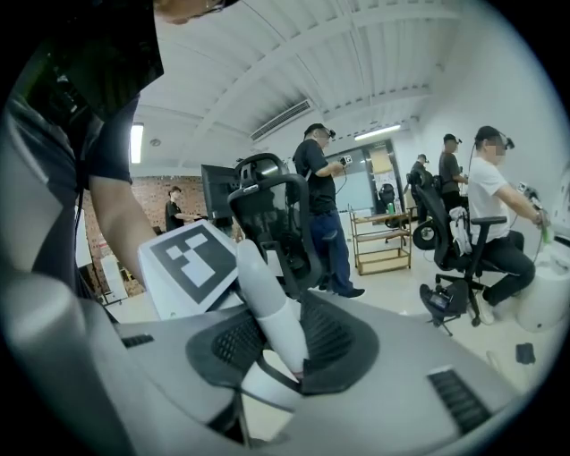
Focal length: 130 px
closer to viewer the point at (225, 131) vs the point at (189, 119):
The point at (189, 119).
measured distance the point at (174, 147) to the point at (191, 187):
1.21 m.
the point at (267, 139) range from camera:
2.66 m.
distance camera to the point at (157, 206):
2.49 m.
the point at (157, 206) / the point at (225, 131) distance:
2.35 m.
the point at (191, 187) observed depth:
3.24 m.
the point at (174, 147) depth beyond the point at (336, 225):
1.23 m.
